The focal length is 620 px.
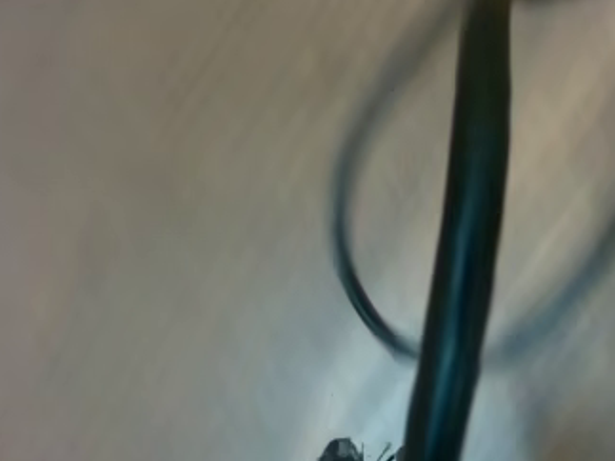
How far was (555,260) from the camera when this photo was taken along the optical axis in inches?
7.41

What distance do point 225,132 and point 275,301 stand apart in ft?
0.24

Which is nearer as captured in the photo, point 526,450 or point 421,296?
point 526,450

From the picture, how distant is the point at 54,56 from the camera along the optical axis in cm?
30.2

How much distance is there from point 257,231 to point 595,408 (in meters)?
0.13

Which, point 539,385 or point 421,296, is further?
point 421,296

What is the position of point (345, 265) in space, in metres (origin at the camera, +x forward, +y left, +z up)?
(0.217, -0.014, -0.012)

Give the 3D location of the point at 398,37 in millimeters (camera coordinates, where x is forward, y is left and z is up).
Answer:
(232, -35, 73)

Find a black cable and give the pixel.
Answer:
[461,233]

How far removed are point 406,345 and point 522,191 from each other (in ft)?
0.21

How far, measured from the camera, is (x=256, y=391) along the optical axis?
21.9 cm

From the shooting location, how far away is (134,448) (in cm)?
23.3

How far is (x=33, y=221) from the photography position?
0.921ft

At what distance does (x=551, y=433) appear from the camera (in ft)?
0.58

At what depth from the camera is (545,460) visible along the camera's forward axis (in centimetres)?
17.5

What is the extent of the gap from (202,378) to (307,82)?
0.385 feet

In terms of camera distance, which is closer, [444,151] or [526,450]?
[526,450]

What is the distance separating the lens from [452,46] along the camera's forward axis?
22.2 centimetres
